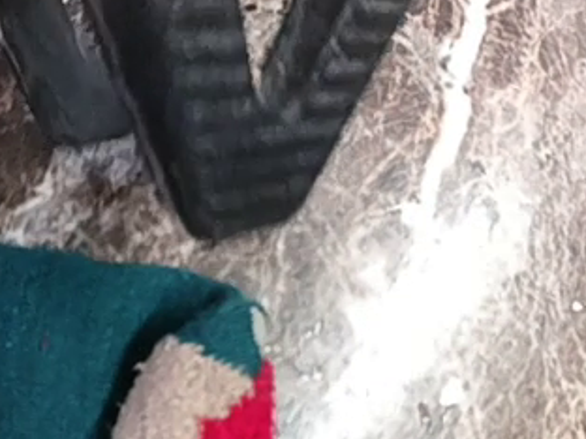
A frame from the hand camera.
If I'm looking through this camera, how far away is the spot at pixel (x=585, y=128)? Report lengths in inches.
5.2in

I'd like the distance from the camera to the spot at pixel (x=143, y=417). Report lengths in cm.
8.1cm

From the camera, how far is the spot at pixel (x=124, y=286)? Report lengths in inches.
3.8in

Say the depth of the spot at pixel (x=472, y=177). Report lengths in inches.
4.8in

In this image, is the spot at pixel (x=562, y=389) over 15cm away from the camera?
No

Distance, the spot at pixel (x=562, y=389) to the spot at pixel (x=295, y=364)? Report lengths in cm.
5.6cm

